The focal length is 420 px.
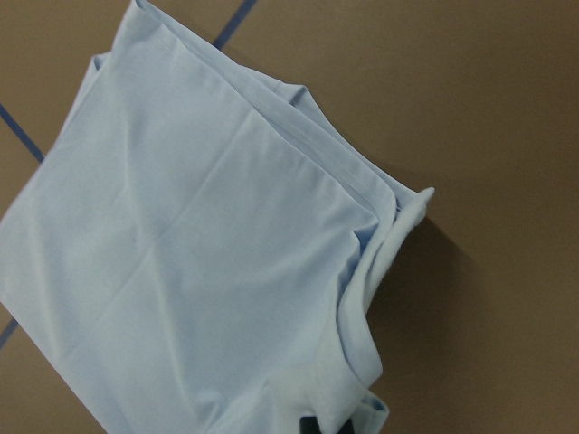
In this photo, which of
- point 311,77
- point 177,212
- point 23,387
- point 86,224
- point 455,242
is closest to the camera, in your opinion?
point 455,242

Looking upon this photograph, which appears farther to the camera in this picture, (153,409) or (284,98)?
(153,409)

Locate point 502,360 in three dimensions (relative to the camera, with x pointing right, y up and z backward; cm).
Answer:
(14.6, -10.0, -28.9)

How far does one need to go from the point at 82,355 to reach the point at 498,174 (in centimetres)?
40.0

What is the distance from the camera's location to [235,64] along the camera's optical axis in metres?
0.35

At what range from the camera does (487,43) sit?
0.29 metres

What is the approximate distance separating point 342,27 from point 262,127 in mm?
98

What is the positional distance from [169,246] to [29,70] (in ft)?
0.79

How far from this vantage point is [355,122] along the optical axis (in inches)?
12.59

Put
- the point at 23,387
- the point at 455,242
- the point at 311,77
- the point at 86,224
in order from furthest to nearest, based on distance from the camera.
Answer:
the point at 23,387, the point at 86,224, the point at 311,77, the point at 455,242

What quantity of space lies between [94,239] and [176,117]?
0.14 meters

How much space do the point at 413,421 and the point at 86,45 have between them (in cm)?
43.6

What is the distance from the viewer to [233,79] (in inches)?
13.77

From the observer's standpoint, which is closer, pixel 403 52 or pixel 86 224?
pixel 403 52

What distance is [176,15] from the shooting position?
367 mm

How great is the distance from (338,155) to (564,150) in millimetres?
150

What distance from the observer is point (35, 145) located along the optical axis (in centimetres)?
42.3

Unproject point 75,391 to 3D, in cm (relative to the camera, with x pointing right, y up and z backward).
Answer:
(-21.1, -17.3, -41.0)

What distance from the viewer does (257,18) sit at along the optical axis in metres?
0.34

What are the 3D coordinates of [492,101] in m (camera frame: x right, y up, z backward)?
(0.139, 0.079, -0.288)

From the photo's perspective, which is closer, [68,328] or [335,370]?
[335,370]

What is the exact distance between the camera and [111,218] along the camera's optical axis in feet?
1.29

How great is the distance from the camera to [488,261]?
0.29m
